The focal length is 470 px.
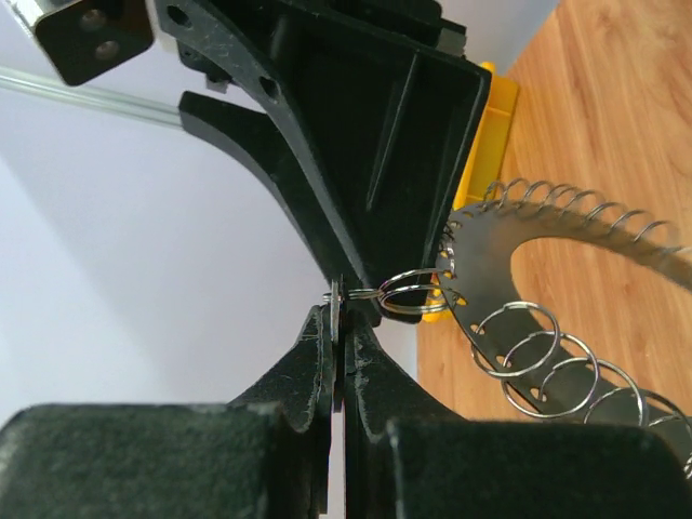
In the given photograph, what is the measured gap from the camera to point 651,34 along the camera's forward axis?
45.4cm

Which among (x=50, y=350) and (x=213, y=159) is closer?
(x=50, y=350)

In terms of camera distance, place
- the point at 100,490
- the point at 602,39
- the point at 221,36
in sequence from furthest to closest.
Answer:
the point at 602,39 → the point at 221,36 → the point at 100,490

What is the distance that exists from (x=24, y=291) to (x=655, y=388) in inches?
32.24

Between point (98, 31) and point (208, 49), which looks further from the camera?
point (98, 31)

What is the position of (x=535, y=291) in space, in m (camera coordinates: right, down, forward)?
(0.221, 0.037, 0.545)

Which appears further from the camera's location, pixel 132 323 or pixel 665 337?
pixel 132 323

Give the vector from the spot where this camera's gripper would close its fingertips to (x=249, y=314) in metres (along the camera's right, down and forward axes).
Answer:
(-0.164, 0.075, 0.650)

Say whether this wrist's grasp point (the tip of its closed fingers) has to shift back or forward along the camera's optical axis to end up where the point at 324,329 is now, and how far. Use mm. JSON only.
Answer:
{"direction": "back", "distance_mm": 29}

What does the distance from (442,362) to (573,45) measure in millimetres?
469

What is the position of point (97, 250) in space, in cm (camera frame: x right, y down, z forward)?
(-41.1, -1.5, 76.7)

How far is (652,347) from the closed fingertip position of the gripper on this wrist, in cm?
35.7

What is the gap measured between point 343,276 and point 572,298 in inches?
15.38

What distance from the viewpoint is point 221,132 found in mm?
185

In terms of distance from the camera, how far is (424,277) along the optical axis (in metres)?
0.14

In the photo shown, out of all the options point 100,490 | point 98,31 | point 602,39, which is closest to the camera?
point 100,490

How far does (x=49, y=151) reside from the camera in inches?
32.04

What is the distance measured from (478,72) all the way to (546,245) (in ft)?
1.47

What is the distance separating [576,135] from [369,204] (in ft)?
1.57

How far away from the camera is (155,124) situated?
90.3 cm

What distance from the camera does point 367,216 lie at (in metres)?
0.14

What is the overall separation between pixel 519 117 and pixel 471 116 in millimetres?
568

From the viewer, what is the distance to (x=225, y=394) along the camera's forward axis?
0.73 metres

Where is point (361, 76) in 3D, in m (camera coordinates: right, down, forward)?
(0.005, -0.057, 0.145)

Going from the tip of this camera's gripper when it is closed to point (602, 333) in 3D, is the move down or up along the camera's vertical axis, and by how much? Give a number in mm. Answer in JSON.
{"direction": "down", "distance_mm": 52}

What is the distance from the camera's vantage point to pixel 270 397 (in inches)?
3.10

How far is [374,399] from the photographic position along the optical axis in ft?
0.26
